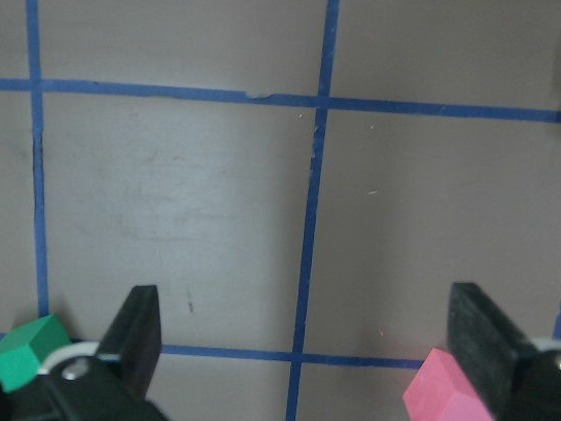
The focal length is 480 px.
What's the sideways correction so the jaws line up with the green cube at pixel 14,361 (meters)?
left by 0.223

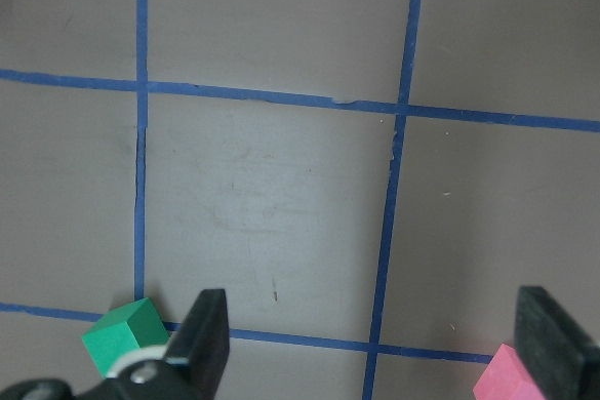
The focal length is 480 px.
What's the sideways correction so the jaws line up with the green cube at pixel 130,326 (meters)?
left by 0.199

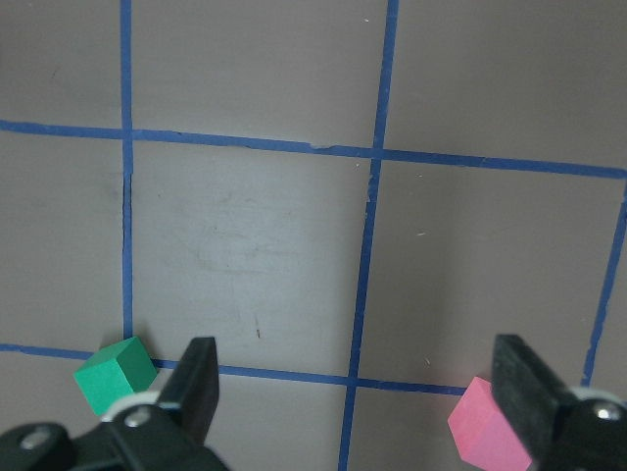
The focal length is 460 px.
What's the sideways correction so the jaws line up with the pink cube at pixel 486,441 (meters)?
right by 0.130

